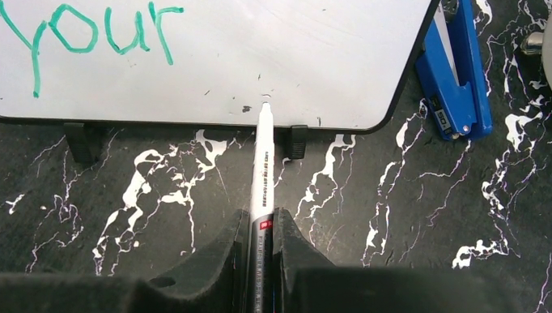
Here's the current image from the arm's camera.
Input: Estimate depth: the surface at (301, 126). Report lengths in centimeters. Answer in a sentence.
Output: Along the camera's viewing axis, the surface at (301, 126) is 25.8 cm out.
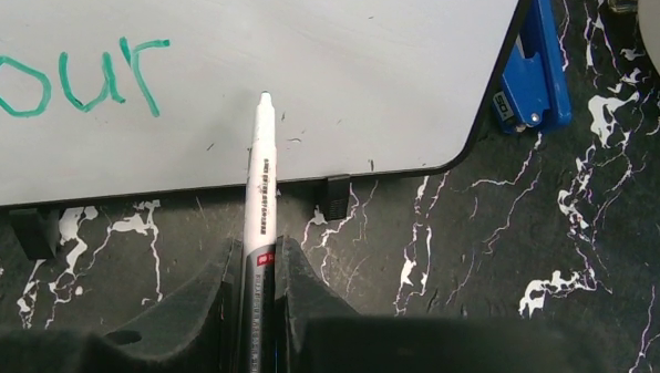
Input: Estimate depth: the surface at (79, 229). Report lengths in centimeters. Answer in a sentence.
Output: Along the camera's viewing axis, the surface at (79, 229) is 25.2 cm out.
